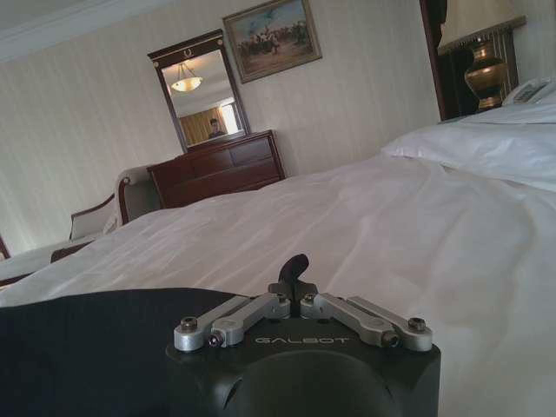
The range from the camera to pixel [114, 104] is 3.376 m.
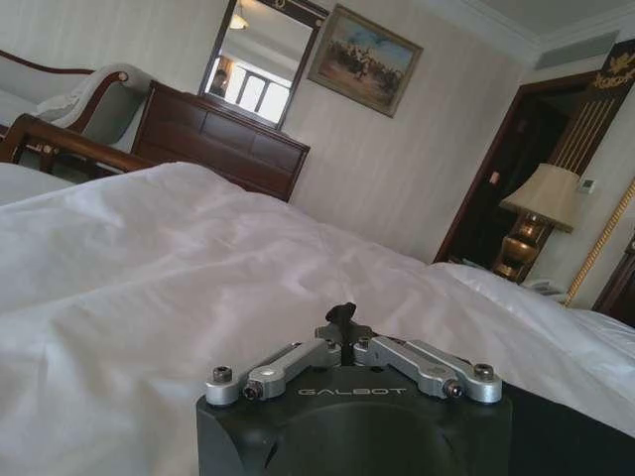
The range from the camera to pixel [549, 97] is 3.123 m.
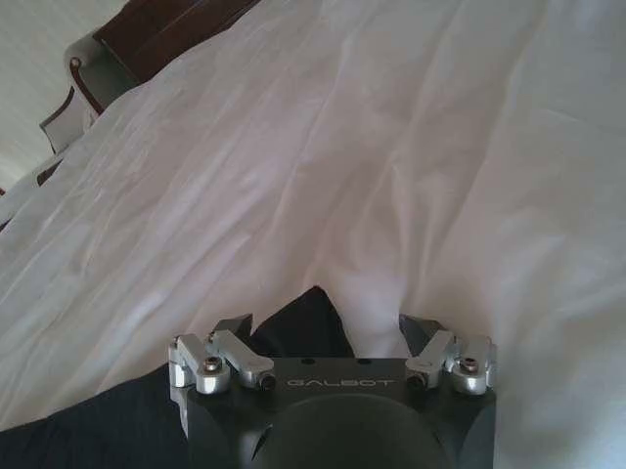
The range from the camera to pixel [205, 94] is 0.736 m.
